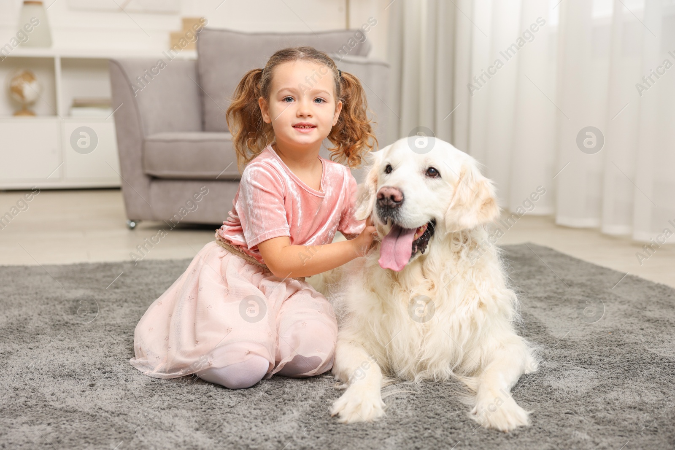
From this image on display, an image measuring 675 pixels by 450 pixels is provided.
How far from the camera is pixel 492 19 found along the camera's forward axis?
3.92 meters

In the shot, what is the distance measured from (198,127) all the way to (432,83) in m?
2.07

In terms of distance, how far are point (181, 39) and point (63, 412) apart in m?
5.31

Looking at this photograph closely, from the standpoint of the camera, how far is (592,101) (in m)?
3.15

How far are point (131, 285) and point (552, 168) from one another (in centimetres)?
275

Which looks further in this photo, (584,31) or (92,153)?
(92,153)

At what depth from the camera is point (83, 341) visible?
1589 millimetres

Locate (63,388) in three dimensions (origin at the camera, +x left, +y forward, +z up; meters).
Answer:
(0.63, 1.28, -0.38)

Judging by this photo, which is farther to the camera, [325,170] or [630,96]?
[630,96]

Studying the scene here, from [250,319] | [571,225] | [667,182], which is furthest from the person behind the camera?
[571,225]

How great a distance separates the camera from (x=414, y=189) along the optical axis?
1.22 m

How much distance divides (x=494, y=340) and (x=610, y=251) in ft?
5.79

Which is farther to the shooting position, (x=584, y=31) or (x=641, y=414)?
(x=584, y=31)

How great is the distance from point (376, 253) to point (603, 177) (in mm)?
2273

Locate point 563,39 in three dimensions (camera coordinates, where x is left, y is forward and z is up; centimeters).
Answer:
(-137, 339, 113)

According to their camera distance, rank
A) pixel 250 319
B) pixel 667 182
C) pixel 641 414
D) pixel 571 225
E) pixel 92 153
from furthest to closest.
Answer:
pixel 92 153, pixel 571 225, pixel 667 182, pixel 250 319, pixel 641 414

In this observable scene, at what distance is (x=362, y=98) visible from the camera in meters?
1.73

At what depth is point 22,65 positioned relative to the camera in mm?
5598

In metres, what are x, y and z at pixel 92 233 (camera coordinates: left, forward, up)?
(1.49, 3.40, -0.05)

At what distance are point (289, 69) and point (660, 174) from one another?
211 centimetres

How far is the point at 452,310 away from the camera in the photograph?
1.31 meters

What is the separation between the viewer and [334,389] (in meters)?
1.29

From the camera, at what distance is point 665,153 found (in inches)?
105
